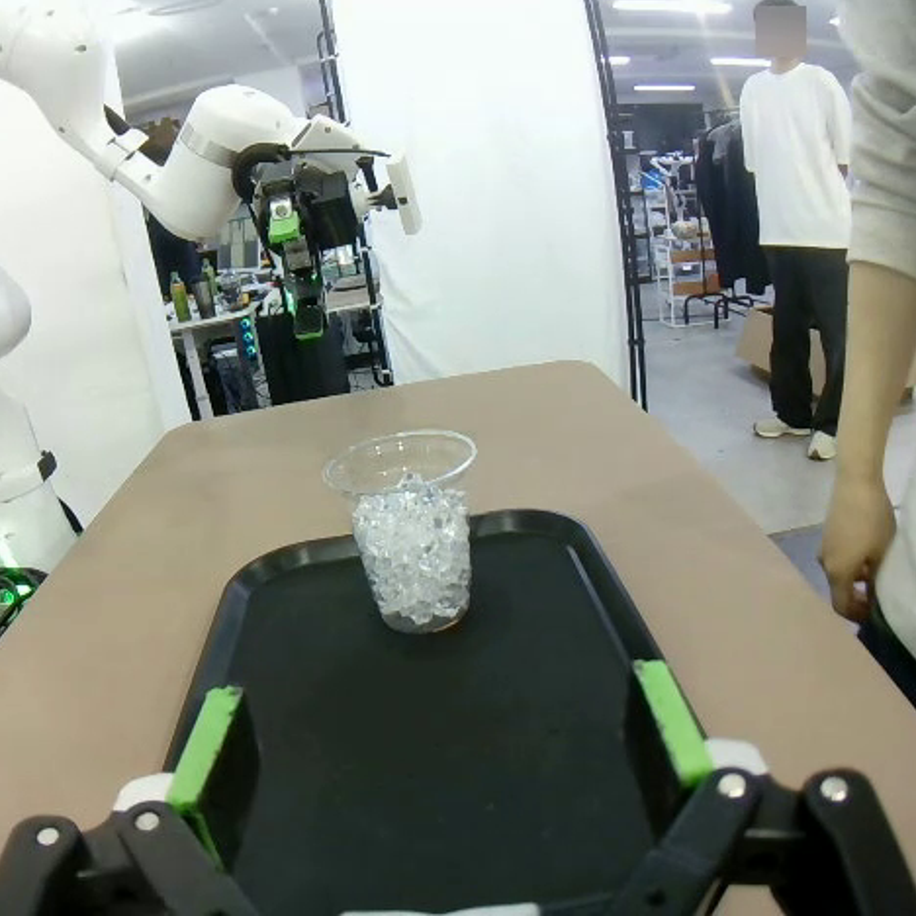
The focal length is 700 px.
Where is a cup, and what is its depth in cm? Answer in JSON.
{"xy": [413, 535], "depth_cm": 39.6}
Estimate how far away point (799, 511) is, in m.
2.12
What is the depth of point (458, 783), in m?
0.31
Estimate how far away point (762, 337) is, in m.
3.18
